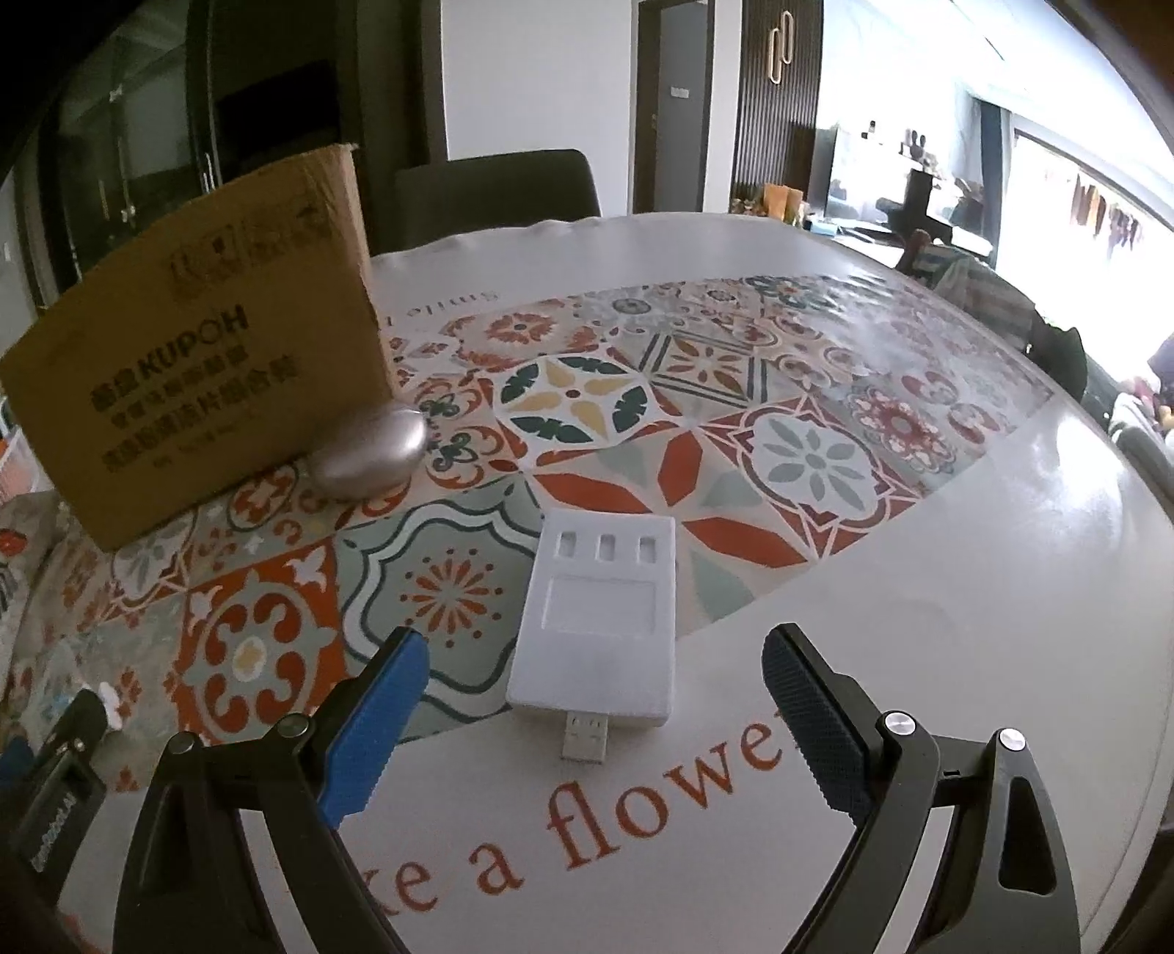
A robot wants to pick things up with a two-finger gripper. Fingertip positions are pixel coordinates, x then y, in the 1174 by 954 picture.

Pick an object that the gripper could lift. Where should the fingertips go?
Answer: [[495, 624], [702, 645]]

